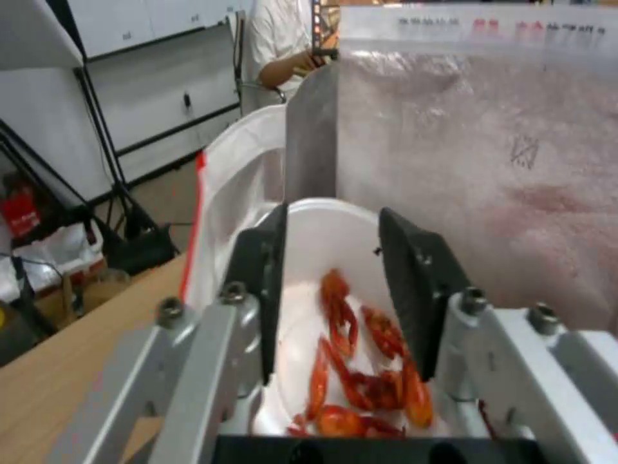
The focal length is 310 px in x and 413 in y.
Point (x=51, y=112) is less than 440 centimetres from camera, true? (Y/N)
Y
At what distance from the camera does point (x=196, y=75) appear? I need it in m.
2.716 metres
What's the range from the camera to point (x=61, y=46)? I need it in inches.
46.1 inches
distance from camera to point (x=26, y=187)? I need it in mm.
2065 millimetres
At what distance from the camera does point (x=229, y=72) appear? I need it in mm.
2899 millimetres
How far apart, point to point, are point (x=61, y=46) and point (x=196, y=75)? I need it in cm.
162.4 centimetres
